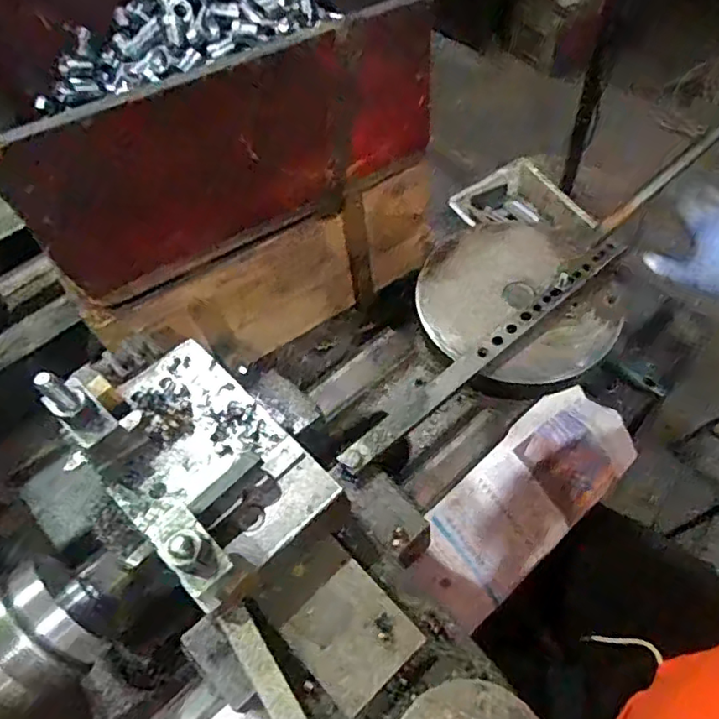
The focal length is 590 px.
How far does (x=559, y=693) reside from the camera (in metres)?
0.509

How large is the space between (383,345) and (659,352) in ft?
1.110

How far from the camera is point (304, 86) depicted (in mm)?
490

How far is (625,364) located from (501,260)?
20.7 cm

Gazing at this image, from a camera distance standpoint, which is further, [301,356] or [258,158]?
[301,356]

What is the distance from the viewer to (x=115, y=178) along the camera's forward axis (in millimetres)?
475

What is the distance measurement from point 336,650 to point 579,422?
350 millimetres

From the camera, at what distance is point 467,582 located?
1.732 ft

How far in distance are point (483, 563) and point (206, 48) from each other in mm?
526

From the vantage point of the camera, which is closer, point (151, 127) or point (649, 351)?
point (151, 127)

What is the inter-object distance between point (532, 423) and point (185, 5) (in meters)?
0.495

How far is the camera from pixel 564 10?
7.116ft

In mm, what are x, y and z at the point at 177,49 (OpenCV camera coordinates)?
(-152, -267, 562)

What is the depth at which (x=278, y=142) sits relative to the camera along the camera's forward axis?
52.1cm

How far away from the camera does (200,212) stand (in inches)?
21.00

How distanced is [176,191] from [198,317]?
0.454 feet

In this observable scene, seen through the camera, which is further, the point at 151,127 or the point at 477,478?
the point at 477,478

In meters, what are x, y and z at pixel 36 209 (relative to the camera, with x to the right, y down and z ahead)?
(-0.219, -0.102, 0.455)

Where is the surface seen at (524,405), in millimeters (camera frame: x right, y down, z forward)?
(152, 43, 520)

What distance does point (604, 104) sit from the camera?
2001mm

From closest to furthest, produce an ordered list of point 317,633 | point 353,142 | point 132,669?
1. point 317,633
2. point 132,669
3. point 353,142

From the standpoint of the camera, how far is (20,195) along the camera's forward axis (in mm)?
445

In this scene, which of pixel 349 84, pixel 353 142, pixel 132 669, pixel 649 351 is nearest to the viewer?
pixel 132 669
